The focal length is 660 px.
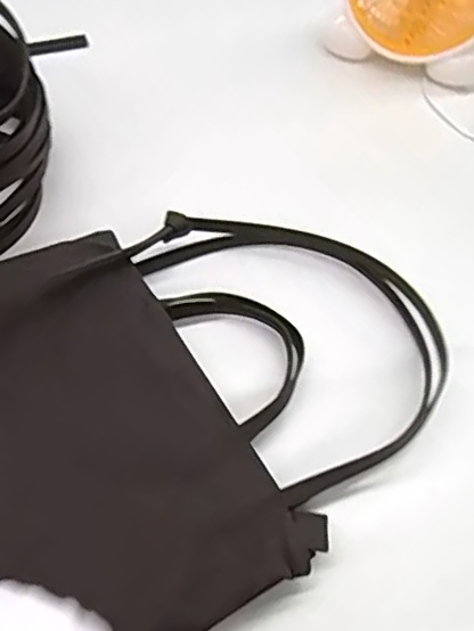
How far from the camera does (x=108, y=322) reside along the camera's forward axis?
60.7 centimetres

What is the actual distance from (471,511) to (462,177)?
405 mm

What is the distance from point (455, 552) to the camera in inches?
21.89

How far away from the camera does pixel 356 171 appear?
81.6cm

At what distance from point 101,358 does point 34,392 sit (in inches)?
2.75

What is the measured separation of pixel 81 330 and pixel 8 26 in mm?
366

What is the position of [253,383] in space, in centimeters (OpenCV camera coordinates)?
(1.4, 6.4, 61.2)

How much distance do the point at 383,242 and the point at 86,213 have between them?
327mm

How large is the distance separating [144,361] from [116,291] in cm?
7.9

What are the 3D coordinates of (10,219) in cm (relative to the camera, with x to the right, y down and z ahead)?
(-23.7, -9.9, 68.1)

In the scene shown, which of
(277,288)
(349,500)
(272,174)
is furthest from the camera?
(272,174)

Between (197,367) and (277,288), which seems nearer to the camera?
(197,367)

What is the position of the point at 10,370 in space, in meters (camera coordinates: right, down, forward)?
(-0.197, 0.048, 0.552)

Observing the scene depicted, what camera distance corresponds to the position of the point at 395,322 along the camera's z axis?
0.663 meters

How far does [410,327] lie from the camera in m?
0.659

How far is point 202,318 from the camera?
646mm

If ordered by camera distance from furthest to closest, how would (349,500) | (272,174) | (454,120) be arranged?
(454,120) > (272,174) > (349,500)

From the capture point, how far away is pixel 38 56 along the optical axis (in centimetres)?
86.8

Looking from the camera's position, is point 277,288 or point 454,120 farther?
point 454,120

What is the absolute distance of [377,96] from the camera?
91.0 cm

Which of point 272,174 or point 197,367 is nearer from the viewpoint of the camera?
point 197,367

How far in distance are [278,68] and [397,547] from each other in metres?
0.651

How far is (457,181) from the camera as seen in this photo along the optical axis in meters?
0.817
